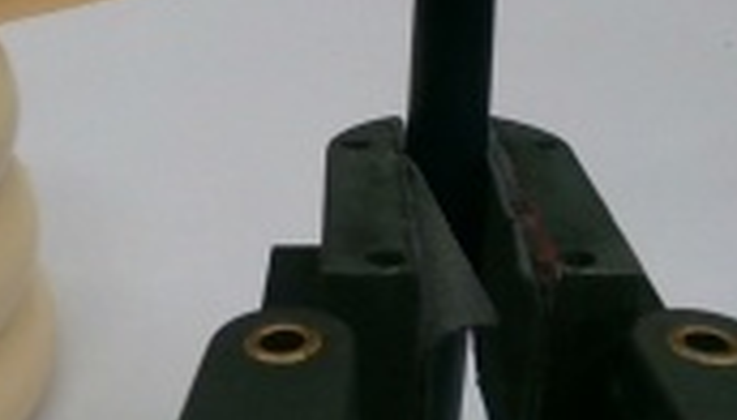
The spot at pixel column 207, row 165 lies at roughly 325 millimeters from the camera.
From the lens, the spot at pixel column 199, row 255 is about 286 millimeters away.
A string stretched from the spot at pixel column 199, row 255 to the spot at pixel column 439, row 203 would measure 207 millimeters.
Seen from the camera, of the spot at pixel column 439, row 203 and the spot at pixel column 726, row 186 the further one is the spot at pixel column 726, row 186.
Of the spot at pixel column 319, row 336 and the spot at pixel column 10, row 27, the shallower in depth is the spot at pixel column 319, row 336.
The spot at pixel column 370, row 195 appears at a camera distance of 81 millimeters.
